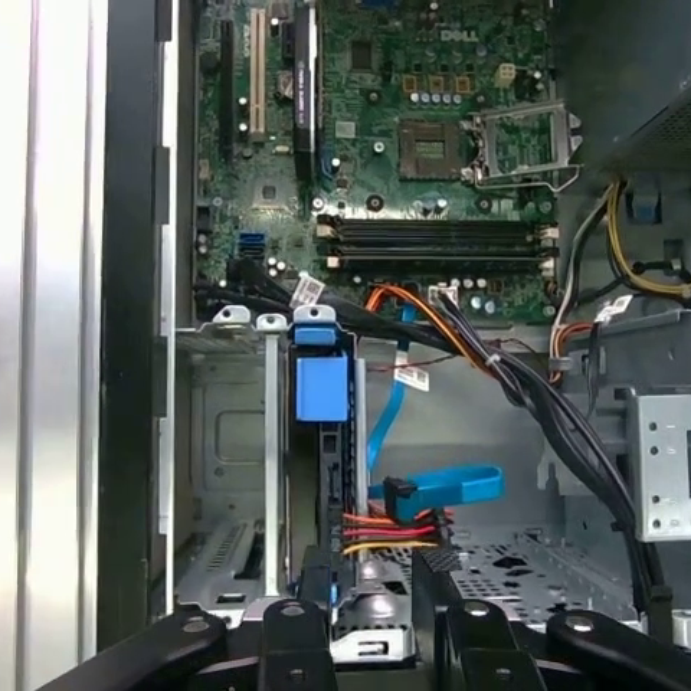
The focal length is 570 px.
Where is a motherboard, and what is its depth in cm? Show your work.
Pixel: (428, 160)
Endpoints: (200, 153), (566, 163)
Apparent size = √((566 − 200)² + (163 − 153)²) = 366 px
True size ≈ 24.1 cm
Distance from the camera = focal length × true size / apparent size = 570 × 24.1 / 366 = 37.5 cm
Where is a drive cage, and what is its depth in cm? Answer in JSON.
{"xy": [683, 446], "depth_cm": 23.8}
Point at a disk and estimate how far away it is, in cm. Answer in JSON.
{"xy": [320, 390], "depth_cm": 23.5}
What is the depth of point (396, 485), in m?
0.238
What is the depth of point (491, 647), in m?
0.100
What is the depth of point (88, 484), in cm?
38.0
